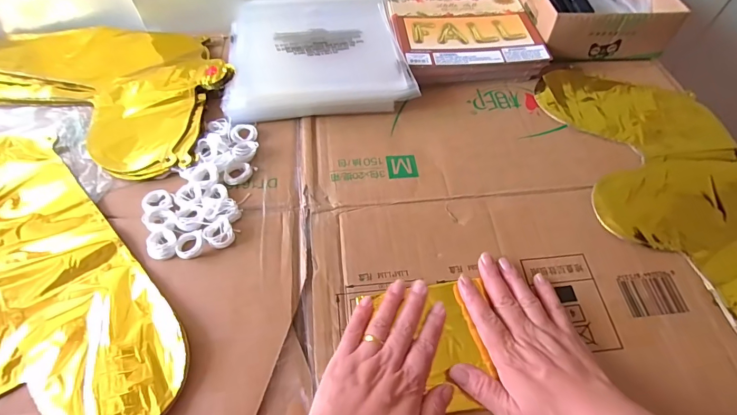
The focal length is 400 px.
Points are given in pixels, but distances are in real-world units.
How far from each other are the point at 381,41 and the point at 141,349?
0.448 metres

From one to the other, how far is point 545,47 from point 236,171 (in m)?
0.429

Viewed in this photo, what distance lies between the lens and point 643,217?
16.40 inches

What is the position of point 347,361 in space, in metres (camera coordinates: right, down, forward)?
(-0.017, 0.123, 0.321)

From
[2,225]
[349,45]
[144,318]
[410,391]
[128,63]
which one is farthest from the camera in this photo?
[128,63]

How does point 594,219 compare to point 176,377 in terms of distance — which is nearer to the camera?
point 176,377

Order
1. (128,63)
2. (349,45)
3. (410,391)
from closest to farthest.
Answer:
(410,391) → (349,45) → (128,63)

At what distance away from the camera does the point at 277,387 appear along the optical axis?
0.331 m

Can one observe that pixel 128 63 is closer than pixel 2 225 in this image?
No

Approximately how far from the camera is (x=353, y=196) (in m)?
0.425

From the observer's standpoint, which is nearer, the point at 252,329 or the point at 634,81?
the point at 252,329

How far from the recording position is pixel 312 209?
0.417 m

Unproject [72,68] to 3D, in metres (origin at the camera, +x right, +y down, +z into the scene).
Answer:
(-0.413, -0.194, 0.550)

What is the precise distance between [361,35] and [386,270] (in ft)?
1.124

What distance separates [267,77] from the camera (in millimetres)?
494

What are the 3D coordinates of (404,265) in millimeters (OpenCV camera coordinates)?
(35, 56, 387)

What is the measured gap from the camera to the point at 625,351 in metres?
0.351

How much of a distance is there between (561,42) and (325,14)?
1.100 ft

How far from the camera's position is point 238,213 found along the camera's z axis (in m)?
0.410

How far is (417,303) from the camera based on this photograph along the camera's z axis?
35.3 centimetres

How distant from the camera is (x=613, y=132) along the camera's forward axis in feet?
1.586

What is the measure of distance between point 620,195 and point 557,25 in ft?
0.803

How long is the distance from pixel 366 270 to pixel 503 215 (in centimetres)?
15.6
